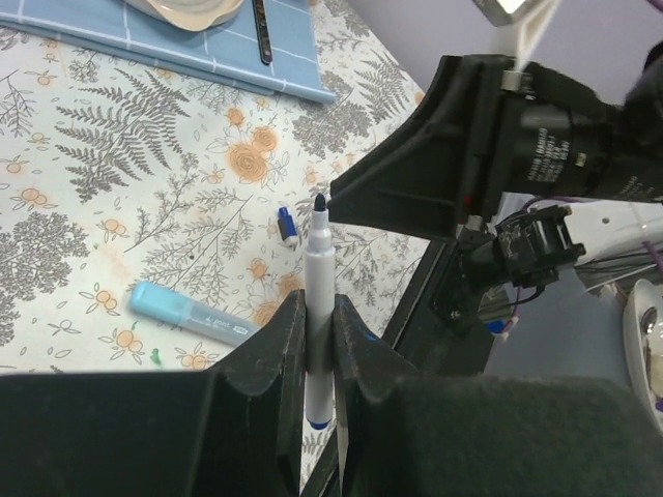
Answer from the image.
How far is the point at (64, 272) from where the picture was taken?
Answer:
30.3 cm.
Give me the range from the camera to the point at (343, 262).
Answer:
45.4 cm.
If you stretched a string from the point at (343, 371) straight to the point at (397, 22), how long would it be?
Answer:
71.1 cm.
